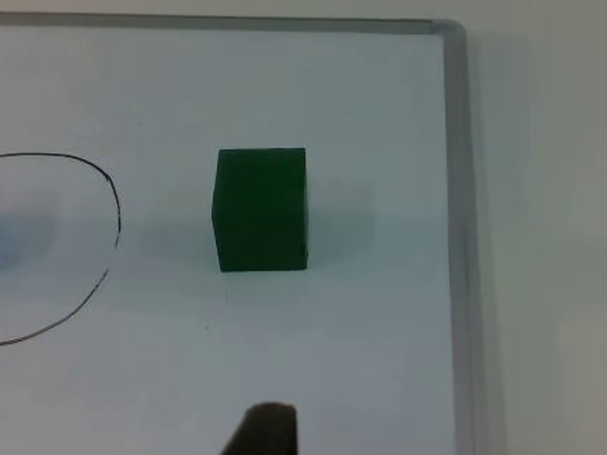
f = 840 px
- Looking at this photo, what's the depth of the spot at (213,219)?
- It's 439 mm away.
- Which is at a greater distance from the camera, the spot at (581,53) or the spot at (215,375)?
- The farther one is the spot at (581,53).
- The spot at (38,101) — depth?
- About 584 mm from the camera.
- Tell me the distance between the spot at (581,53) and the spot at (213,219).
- Best guess: 308 mm.
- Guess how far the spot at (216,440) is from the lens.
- It's roughly 405 mm from the lens.
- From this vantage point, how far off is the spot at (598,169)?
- 514 mm, roughly.
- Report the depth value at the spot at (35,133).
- 562 mm from the camera.
